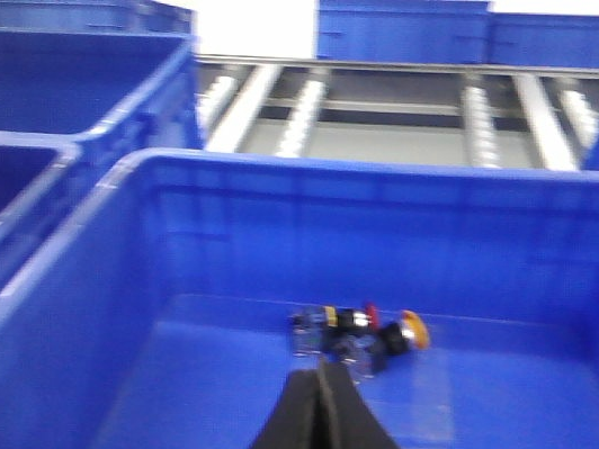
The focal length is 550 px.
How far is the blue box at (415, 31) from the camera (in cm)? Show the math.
Physical span: about 42.2 cm
Endpoints: (319, 31), (488, 31)
Span in the image = 488 - 319 = 169 px
Depth = focal length * physical span / span in the image = 550 * 42.2 / 169 = 137.3 cm
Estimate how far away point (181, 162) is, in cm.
47.6
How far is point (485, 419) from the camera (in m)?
0.46
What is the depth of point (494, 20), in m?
1.70
